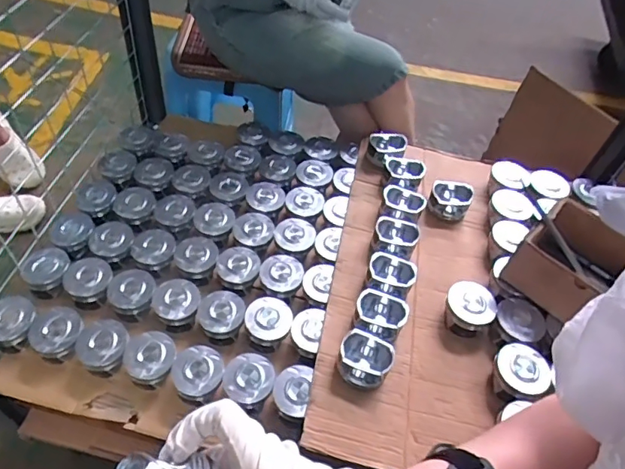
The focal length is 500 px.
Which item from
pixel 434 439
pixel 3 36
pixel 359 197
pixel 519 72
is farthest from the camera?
pixel 519 72

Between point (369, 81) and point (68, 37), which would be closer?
point (369, 81)

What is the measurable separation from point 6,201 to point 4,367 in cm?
67.1

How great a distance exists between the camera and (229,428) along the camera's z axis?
0.303 metres

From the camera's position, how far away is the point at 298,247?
2.905ft

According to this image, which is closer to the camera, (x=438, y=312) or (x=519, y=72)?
(x=438, y=312)

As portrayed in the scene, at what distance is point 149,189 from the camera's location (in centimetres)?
92.8

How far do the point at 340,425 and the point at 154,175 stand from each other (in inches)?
22.24

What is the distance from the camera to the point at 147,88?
104.4 cm

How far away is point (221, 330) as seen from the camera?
2.557ft

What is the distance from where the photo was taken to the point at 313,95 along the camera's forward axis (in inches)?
43.35

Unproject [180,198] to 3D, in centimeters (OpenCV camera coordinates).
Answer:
(-24.6, -6.7, 92.1)

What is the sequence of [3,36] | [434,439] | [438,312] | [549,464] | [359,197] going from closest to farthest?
[549,464] → [434,439] → [438,312] → [359,197] → [3,36]

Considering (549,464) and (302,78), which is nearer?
(549,464)

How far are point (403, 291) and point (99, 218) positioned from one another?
55.1cm

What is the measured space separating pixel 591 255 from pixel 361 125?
509 millimetres

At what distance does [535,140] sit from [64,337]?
113.1 cm

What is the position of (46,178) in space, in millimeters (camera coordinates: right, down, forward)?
(-747, -157, 1378)

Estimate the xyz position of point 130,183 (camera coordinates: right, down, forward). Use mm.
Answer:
(-347, -97, 942)

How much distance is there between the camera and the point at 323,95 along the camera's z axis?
1091 mm

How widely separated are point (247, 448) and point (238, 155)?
0.764 meters

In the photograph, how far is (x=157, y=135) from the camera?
1.001 meters

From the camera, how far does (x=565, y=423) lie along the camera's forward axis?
0.359 m
